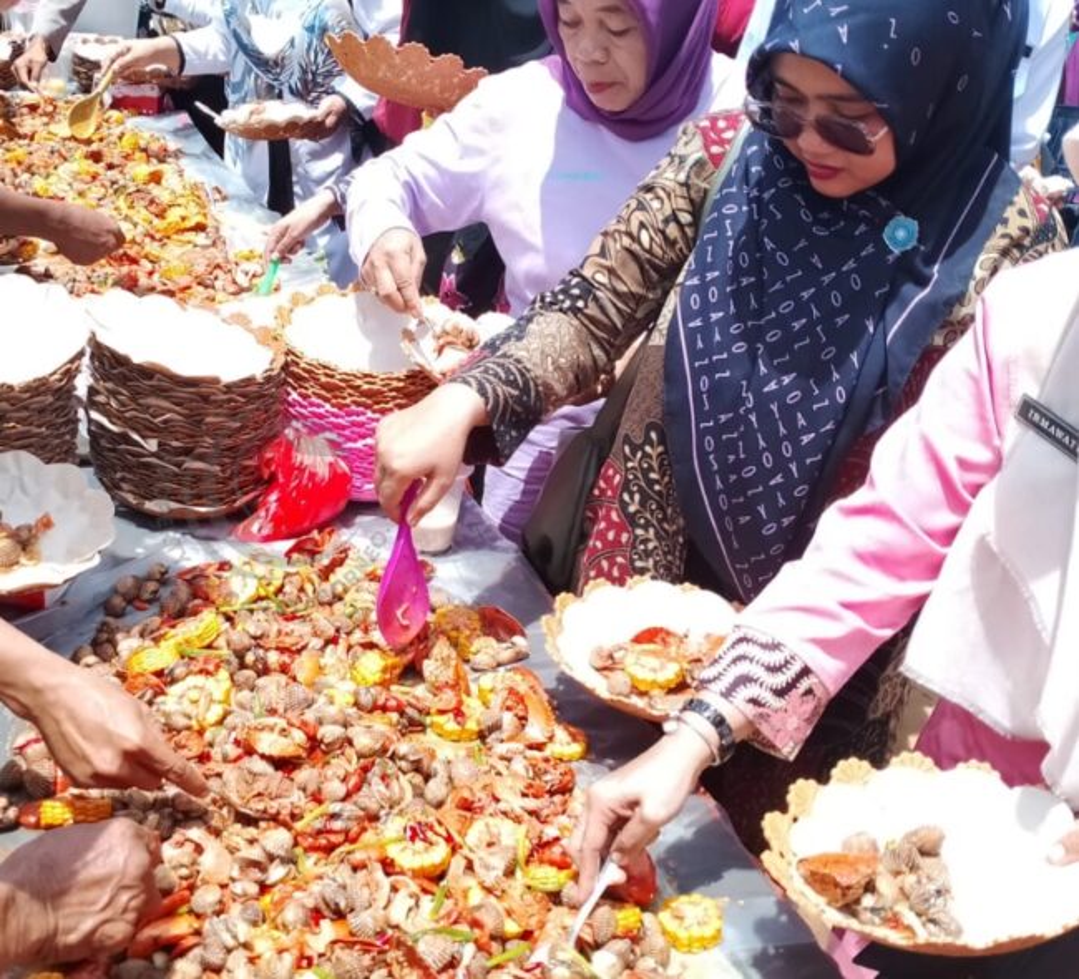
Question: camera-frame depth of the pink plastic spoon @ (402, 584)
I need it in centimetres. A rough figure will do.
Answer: around 200cm

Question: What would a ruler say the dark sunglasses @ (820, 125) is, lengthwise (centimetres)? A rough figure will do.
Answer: around 14cm

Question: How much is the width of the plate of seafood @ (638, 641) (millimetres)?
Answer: around 197mm

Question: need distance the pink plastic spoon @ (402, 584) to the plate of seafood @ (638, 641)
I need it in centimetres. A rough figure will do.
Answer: around 27cm

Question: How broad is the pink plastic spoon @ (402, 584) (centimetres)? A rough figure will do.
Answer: around 5cm

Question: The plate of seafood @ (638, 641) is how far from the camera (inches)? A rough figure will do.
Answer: around 78in

